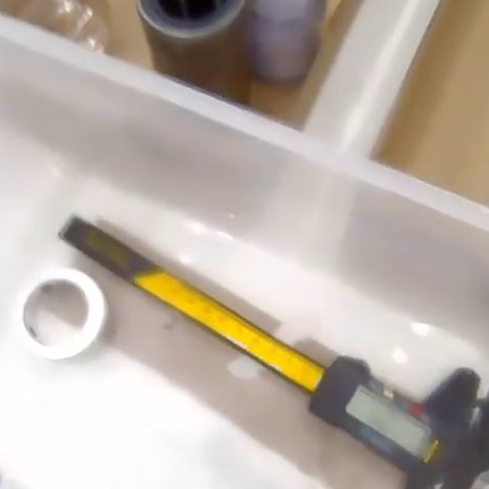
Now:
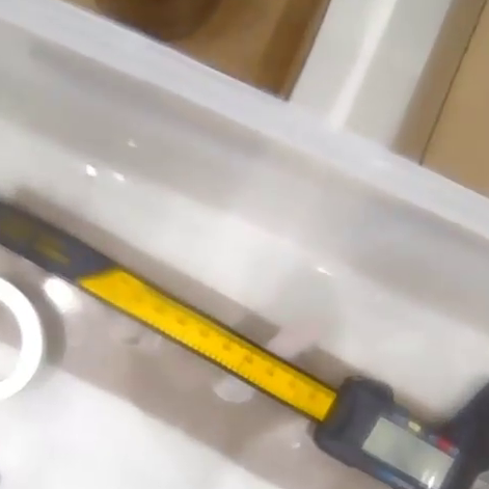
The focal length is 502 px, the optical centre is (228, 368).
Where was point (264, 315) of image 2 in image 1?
[272, 313]
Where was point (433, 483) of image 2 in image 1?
[409, 446]
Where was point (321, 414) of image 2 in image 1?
[312, 386]
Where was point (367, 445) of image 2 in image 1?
[348, 408]
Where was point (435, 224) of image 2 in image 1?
[360, 188]
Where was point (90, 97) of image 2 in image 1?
[153, 132]
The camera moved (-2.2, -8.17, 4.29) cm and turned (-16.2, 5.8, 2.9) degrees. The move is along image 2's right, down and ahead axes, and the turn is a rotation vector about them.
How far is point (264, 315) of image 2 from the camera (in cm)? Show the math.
Match in image 1: (272, 313)
Lens distortion: small
Corrected for the turn = (272, 313) rotated by (16.2, -5.8, -2.9) degrees = (215, 160)
Disparity in y = 160 - 315 = -155 px
Pixels from centre = 160 - 368 = -208 px
Depth = (focal length * move down - pixels from centre * move ahead) / disparity = (502 * (-8.17) - (-208) * 4.29) / (-155) = (-4101.34 - (-892.32)) / (-155) = -3209.02 / (-155) = 20.7 cm
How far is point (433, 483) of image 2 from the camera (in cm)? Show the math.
Match in image 1: (409, 446)
Lens distortion: small
Corrected for the turn = (409, 446) rotated by (16.2, -5.8, -2.9) degrees = (353, 295)
Disparity in y = 295 - 483 = -188 px
Pixels from centre = 295 - 368 = -73 px
Depth = (focal length * move down - pixels from centre * move ahead) / disparity = (502 * (-8.17) - (-73) * 4.29) / (-188) = (-4101.34 - (-313.17)) / (-188) = -3788.17 / (-188) = 20.1 cm
